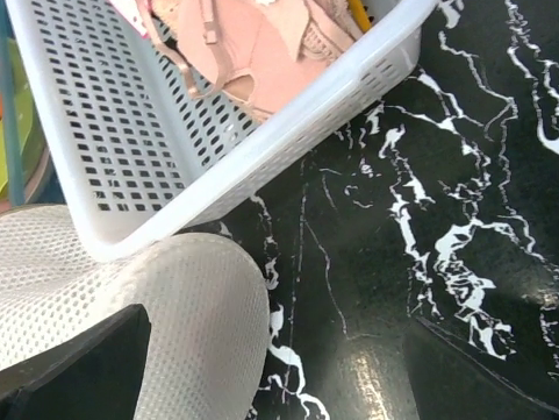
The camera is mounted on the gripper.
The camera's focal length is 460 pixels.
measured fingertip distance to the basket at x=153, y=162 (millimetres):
255
